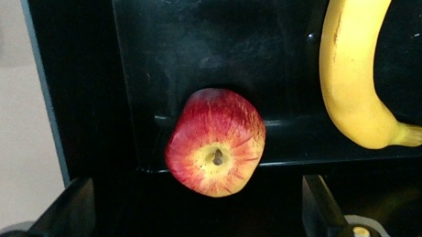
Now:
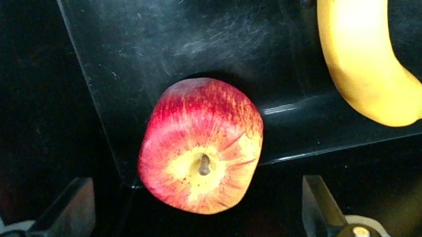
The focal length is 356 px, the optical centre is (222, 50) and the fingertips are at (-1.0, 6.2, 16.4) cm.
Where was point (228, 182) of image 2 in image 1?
[234, 172]
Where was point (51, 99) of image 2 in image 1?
[104, 89]
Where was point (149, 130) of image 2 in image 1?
[180, 124]
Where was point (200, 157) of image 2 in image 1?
[215, 151]
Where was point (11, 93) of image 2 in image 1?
[82, 81]
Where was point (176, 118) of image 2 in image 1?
[203, 118]
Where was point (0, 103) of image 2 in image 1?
[75, 88]
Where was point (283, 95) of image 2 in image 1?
[281, 111]
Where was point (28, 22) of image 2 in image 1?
[95, 26]
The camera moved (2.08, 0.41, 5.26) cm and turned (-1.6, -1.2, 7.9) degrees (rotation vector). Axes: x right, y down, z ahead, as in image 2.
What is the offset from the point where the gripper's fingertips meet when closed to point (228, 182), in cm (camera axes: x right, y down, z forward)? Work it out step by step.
Same point in image 1: (234, 172)
Lens distortion: small
With the camera's turn undone = (234, 172) rotated by (1.6, 1.2, -7.9) degrees = (257, 158)
Parallax in x = 257 - 228 = 29 px
Pixels from centre = 257 - 222 = 35 px
Depth = (focal length × move right - pixels from centre × move ahead) / parallax = (356 × 2.08 - 35 × 5.26) / 29 = (740.48 - 184.1) / 29 = 556.38 / 29 = 19.2 cm
Right of the camera = (x - centre x) × depth / focal length = (228 - 222) × 19.2 / 356 = 0.3 cm
Down from the camera = (y - centre y) × depth / focal length = (182 - 50) × 19.2 / 356 = 7.1 cm
From the fingertips = (right, down, depth) - fingertips = (0.3, 7.1, 19.2) - (-1.0, 6.2, 16.4) = (1.3, 0.9, 2.8) cm
Between the fingers? no
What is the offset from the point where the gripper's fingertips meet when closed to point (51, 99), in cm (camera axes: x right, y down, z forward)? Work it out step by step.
Same point in image 1: (104, 89)
Lens distortion: small
With the camera's turn undone = (104, 89) rotated by (1.6, 1.2, -7.9) degrees = (118, 94)
Parallax in x = 118 - 51 = 67 px
Pixels from centre = 118 - 222 = -104 px
Depth = (focal length × move right - pixels from centre × move ahead) / parallax = (356 × 2.08 - (-104) × 5.26) / 67 = (740.48 - (-547.04)) / 67 = 1287.52 / 67 = 19.2 cm
Right of the camera = (x - centre x) × depth / focal length = (51 - 222) × 19.2 / 356 = -9.2 cm
Down from the camera = (y - centre y) × depth / focal length = (99 - 50) × 19.2 / 356 = 2.6 cm
From the fingertips = (right, down, depth) - fingertips = (-9.2, 2.6, 19.2) - (-1.0, 6.2, 16.4) = (-8.2, -3.6, 2.8) cm
Between the fingers? no
